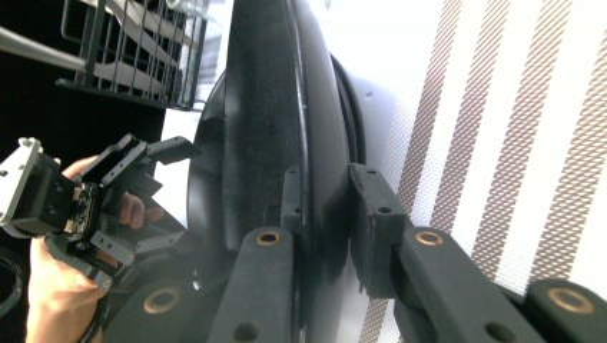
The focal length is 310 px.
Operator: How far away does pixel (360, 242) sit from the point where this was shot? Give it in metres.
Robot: 0.081 m.
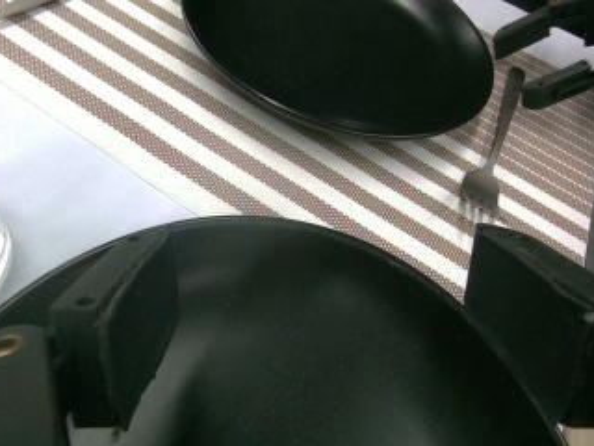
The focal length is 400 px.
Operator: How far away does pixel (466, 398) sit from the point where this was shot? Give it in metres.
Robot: 0.150 m.
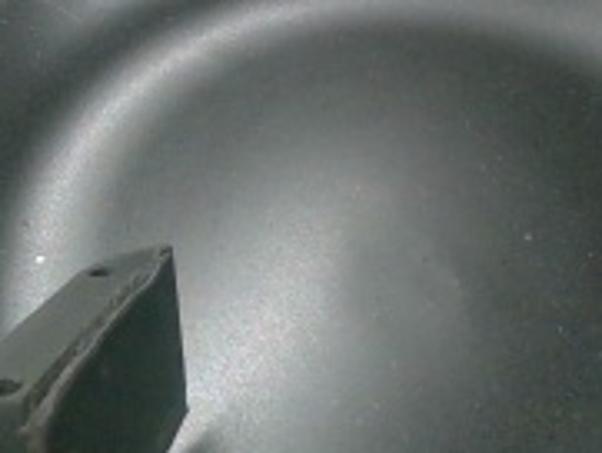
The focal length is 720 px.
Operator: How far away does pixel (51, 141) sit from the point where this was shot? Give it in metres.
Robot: 0.154 m.
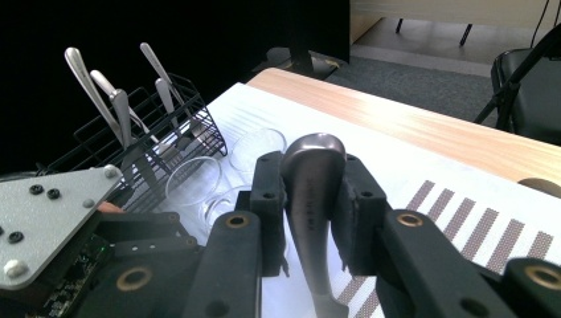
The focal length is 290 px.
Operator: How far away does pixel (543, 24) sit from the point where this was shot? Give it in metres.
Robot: 1.133 m.
